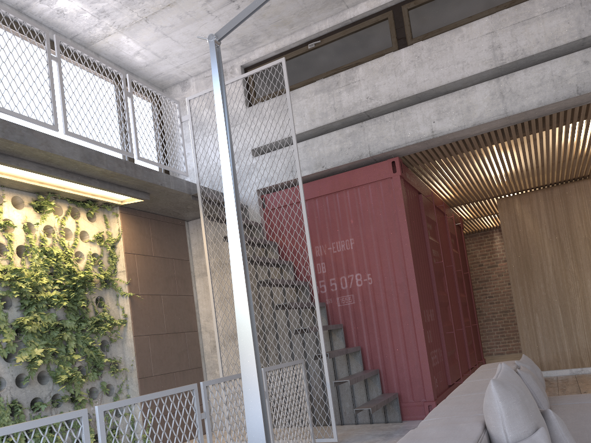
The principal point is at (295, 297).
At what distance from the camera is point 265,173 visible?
6.70 m

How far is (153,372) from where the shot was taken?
617 centimetres

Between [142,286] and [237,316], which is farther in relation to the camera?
[142,286]

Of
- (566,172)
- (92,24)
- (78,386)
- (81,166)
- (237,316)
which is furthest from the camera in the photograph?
(566,172)

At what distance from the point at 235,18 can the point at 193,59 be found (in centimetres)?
493

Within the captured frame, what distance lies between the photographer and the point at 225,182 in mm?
2363

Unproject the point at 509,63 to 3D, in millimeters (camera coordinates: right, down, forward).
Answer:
(2273, -2488, 5380)

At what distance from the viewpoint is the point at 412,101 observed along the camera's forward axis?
5.98 meters

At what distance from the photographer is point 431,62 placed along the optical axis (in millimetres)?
5722

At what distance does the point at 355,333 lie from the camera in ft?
20.5

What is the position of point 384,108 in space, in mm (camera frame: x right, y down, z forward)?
(1061, -2271, 6061)

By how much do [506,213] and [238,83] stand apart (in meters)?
5.17

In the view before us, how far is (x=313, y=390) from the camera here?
6359 millimetres

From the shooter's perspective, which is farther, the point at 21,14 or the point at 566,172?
the point at 566,172

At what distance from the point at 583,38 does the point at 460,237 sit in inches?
202

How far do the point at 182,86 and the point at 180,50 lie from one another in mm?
784

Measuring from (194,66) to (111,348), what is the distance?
4.01m

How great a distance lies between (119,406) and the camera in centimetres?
302

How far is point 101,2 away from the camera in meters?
5.51

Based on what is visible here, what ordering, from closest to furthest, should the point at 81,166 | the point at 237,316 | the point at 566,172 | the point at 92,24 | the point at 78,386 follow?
1. the point at 237,316
2. the point at 81,166
3. the point at 78,386
4. the point at 92,24
5. the point at 566,172

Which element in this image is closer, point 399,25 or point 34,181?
point 34,181

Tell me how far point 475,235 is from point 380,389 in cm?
836

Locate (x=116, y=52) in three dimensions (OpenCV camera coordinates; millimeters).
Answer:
(-2274, -3120, 6444)
